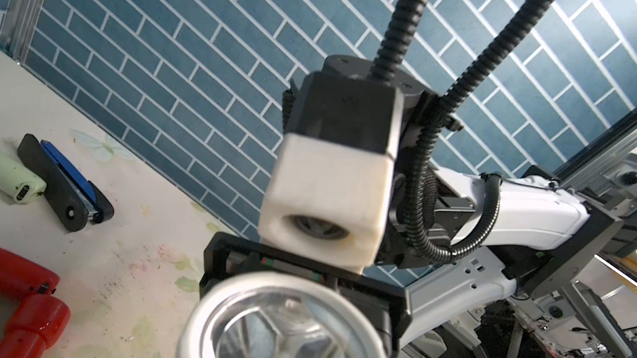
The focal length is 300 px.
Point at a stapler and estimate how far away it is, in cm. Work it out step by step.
Location: (80, 206)
Endpoints: (24, 137), (94, 223)
Size in pixels = sqrt((94 - 24)^2 + (223 - 137)^2) = 111 px
True size: about 14.8 cm
Distance = focal length * true size / size in pixels = 300 * 14.8 / 111 = 40.0 cm
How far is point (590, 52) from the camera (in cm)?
51.7
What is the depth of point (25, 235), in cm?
36.2
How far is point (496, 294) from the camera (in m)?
0.368
